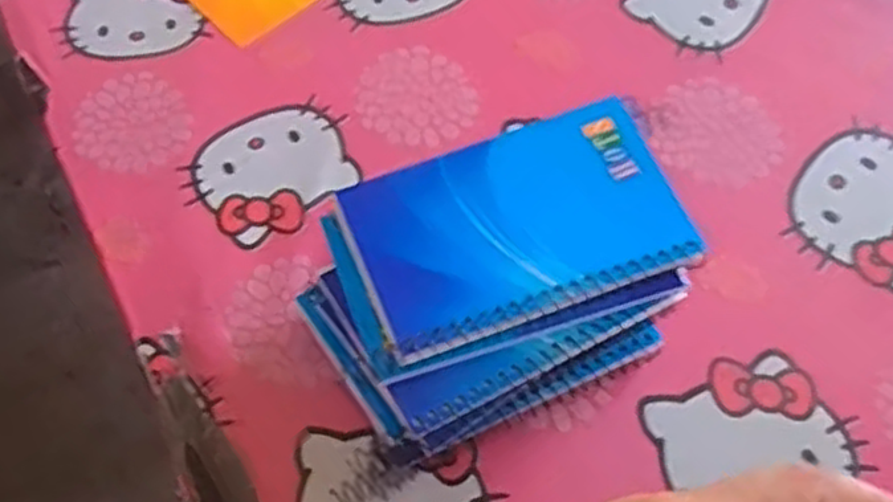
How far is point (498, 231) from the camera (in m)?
0.36
